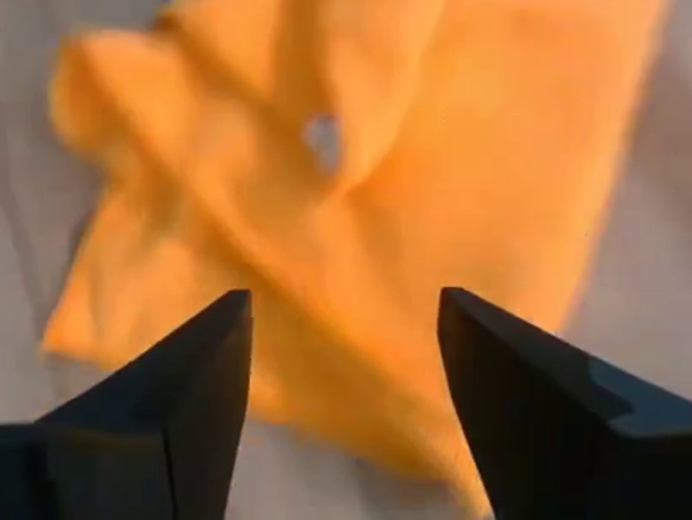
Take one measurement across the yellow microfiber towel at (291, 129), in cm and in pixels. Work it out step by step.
Actual span ≈ 22.4 cm
Edges: (64, 47), (592, 239)
Apparent span = √((592 - 64)² + (239 - 47)²) = 562 px
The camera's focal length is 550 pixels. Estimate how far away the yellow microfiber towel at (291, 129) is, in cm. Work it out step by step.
Distance from the camera = focal length × actual span / apparent span = 550 × 22.4 / 562 = 21.9 cm
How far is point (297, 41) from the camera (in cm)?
21.2
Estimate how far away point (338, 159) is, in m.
0.199
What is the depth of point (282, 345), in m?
0.196
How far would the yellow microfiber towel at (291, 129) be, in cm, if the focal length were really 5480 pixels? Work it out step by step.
Distance from the camera = focal length × actual span / apparent span = 5480 × 22.4 / 562 = 218.4 cm
